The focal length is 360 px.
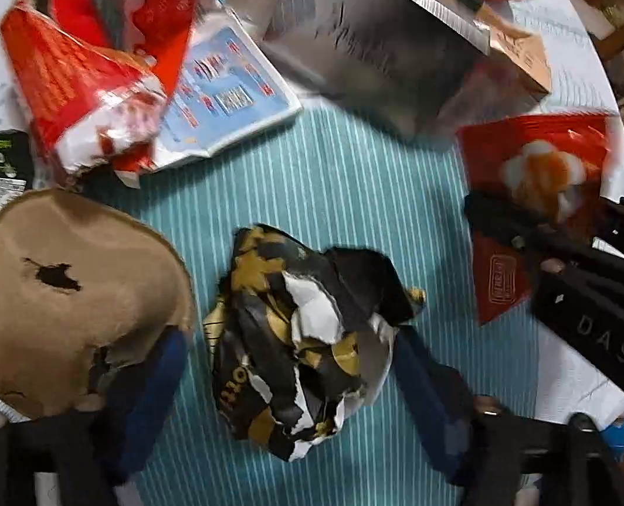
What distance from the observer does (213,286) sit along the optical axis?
0.133 metres

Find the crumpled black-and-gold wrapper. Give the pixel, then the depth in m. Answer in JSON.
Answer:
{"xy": [306, 342], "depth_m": 0.103}

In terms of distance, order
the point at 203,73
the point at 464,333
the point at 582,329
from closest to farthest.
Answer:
the point at 582,329
the point at 203,73
the point at 464,333

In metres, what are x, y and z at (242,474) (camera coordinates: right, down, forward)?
(-0.027, 0.094, 0.130)

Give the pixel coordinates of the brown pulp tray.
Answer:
(63,294)

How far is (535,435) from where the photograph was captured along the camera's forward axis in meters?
0.068

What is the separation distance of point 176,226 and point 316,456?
0.368 feet

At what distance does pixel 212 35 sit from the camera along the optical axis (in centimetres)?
13.9

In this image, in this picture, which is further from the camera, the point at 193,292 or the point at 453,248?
the point at 453,248

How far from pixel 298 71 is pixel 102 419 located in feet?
0.495

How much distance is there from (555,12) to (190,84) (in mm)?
304

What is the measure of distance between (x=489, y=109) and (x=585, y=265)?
83 millimetres

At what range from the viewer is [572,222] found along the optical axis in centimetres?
11.0

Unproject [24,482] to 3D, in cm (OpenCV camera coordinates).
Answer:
(-6.7, 5.7, 5.2)

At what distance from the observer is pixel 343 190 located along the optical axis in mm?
147

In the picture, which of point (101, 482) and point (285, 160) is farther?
point (285, 160)

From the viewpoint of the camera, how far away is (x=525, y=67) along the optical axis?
12.8cm

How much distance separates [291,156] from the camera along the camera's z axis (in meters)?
0.144

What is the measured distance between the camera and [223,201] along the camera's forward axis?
136 mm
